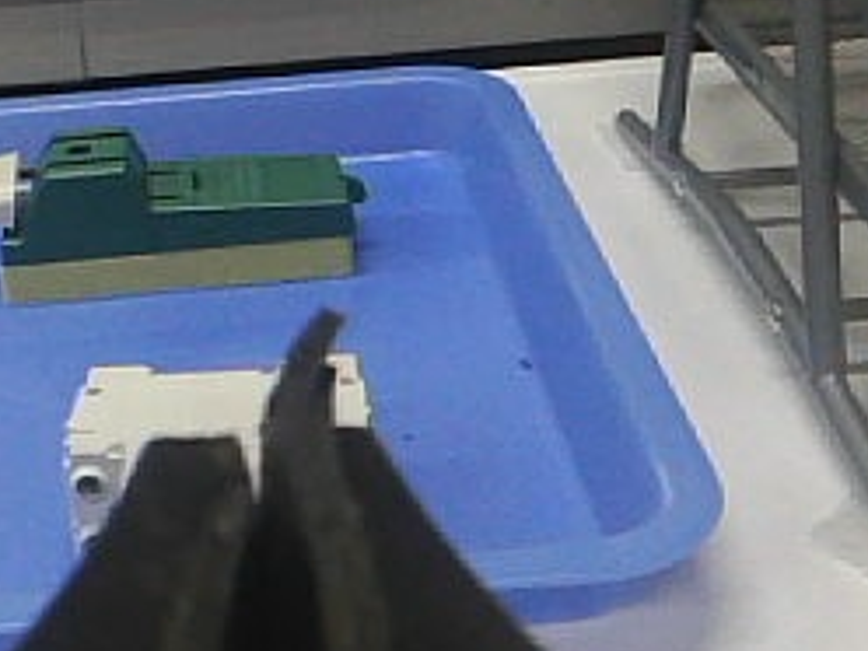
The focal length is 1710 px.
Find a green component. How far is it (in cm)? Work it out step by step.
Location: (239, 215)
Opposite edges: (19, 213), (351, 213)
Size in pixels = 351 - 19 = 332 px
Physical size ~ 11.1 cm
Distance = focal length * physical size / size in pixels = 1710 * 11.1 / 332 = 57.2 cm
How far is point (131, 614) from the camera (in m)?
0.093
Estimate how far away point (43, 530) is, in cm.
46.2
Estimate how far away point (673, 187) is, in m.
0.619
